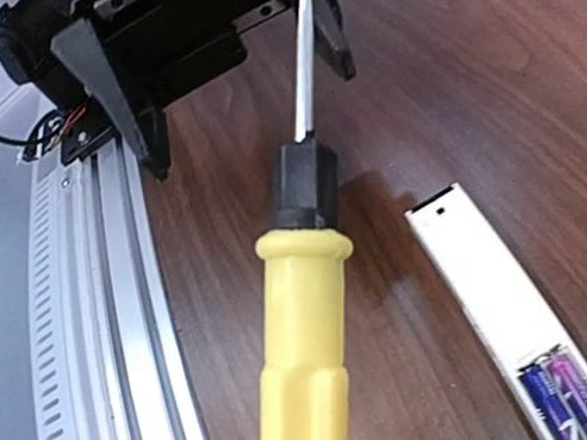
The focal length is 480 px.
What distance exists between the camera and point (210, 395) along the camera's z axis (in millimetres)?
239

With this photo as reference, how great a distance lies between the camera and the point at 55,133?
1.472ft

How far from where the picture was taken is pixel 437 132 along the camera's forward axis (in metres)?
0.269

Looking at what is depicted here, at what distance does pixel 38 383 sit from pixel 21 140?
29.3 centimetres

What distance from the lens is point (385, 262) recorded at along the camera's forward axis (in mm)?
239

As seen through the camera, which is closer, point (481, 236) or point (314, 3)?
point (314, 3)

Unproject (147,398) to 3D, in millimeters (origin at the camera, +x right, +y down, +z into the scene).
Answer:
(-84, 103, 252)

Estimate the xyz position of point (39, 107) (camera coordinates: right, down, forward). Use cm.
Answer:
(-32.1, -14.5, 53.4)

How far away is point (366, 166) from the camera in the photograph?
27.7 cm

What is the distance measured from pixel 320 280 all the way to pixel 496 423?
5.65 inches

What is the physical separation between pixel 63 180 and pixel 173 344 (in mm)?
232

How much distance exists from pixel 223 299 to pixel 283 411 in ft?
0.633

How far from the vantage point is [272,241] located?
86mm

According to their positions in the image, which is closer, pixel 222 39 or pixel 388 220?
pixel 222 39

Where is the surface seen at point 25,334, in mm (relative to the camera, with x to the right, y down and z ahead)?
(-209, 88, 323)

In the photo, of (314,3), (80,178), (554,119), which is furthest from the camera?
(80,178)

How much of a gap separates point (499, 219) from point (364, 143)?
0.320 ft

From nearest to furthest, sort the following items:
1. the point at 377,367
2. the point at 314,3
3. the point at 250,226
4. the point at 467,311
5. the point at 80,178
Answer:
the point at 314,3, the point at 467,311, the point at 377,367, the point at 250,226, the point at 80,178

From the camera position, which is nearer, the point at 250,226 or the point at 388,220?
the point at 388,220

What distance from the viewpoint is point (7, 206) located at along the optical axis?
1.442ft

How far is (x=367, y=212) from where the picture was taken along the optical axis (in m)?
0.259

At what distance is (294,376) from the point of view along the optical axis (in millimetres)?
81

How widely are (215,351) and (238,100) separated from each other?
0.198 meters
